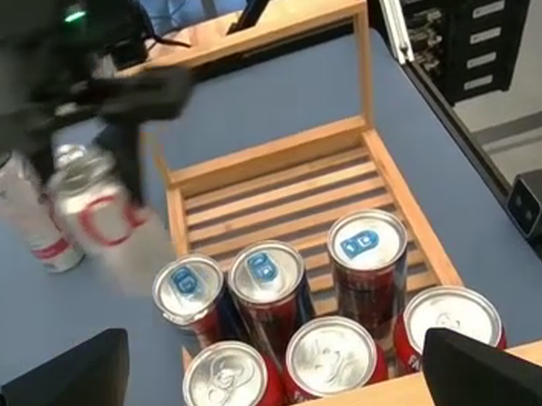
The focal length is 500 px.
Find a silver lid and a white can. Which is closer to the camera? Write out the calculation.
Silver lid: pixel (332, 352), depth ≈ 29.8 cm
White can: pixel (3, 178), depth ≈ 50.9 cm
Comparison: 29.8 < 50.9
Closer to the camera: silver lid
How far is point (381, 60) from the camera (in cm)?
70.5
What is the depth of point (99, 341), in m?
0.098
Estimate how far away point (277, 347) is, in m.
0.346
